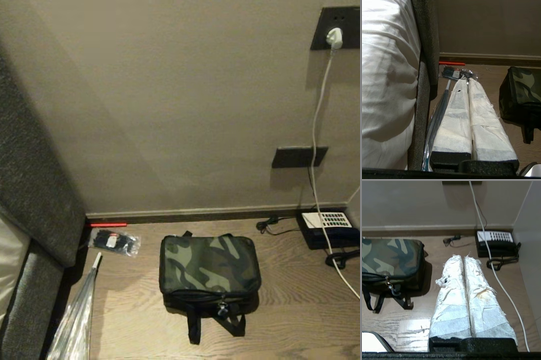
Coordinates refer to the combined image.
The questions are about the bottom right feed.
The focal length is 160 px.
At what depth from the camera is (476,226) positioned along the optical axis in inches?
36.40

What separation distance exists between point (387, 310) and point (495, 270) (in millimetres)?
573

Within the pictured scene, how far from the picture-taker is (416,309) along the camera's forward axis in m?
0.743

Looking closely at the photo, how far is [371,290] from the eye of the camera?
737mm

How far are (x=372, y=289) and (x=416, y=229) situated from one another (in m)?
0.415

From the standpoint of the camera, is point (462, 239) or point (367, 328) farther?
point (462, 239)

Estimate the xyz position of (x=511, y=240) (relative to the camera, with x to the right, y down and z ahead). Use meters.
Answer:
(0.343, -0.170, 0.920)

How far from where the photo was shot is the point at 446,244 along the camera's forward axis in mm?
942

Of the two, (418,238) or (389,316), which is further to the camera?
(418,238)

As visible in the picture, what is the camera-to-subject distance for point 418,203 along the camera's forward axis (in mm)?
791

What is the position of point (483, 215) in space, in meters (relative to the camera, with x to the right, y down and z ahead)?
(0.171, -0.295, 0.870)

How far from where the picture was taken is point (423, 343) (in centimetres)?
67.0

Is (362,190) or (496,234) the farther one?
(496,234)

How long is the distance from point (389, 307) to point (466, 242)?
0.541m

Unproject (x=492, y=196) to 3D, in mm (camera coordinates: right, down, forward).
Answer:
(198, -353, 773)

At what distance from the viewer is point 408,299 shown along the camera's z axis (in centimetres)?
76.6

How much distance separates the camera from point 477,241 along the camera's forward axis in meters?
0.910

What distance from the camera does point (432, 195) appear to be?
2.478ft

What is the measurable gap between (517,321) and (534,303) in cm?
11.2

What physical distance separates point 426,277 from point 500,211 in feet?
1.710

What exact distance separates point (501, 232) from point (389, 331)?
30.98 inches
